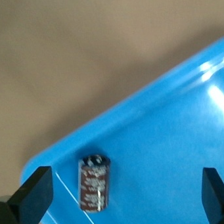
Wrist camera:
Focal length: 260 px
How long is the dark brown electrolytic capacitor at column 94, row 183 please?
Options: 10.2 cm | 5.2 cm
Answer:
5.2 cm
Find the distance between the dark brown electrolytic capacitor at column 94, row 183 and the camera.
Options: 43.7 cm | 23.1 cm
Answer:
23.1 cm
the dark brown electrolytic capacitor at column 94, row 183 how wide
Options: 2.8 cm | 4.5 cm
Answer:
2.8 cm
